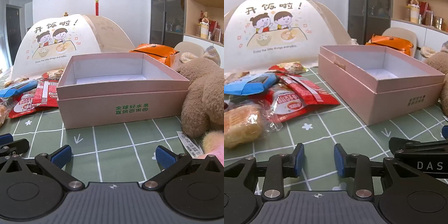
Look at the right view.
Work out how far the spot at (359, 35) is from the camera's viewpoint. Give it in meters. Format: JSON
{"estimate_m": 1.740}
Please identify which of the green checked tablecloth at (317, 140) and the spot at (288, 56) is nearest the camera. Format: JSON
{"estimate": "green checked tablecloth at (317, 140)"}
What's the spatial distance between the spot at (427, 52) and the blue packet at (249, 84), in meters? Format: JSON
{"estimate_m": 0.418}
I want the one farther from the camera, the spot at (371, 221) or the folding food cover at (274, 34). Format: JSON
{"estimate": "folding food cover at (274, 34)"}
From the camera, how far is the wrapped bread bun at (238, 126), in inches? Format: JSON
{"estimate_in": 5.6}
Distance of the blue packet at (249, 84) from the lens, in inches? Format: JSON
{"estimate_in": 8.3}
